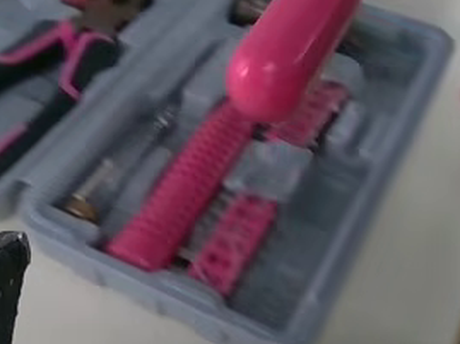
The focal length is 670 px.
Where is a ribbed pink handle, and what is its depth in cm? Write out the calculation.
Location: (192, 178)
Endpoints: (164, 173), (206, 206)
Size in pixels = sqrt((206 - 164)**2 + (206 - 173)**2) = 53 px
Actual size ~ 2.1 cm
Distance from the camera = focal length * actual size / size in pixels = 670 * 2.1 / 53 = 26.5 cm
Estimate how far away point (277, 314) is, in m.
0.229
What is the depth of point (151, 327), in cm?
23.1
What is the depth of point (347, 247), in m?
0.244
